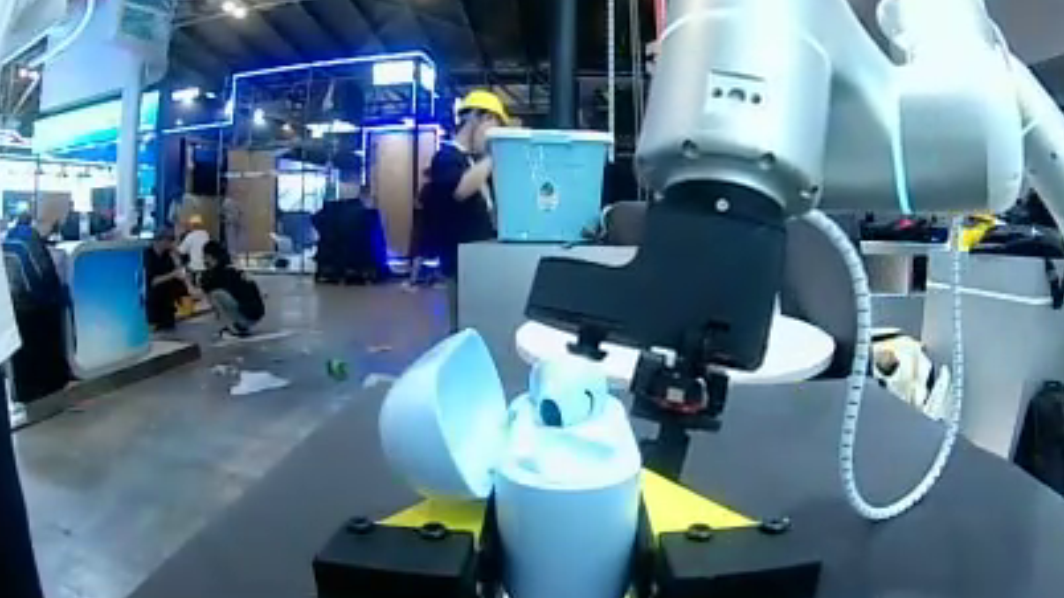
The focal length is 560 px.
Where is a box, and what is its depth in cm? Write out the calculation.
Location: (549, 170)
Edge pixels: (494, 184), (602, 188)
Size in pixels = sqrt((602 - 494)^2 + (188 - 184)^2) = 108 px
Physical size ≈ 31.0 cm
Depth = focal length * physical size / size in pixels = 560 * 31.0 / 108 = 160.7 cm
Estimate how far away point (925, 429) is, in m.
0.489
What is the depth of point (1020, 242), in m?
1.521
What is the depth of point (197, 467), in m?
1.640
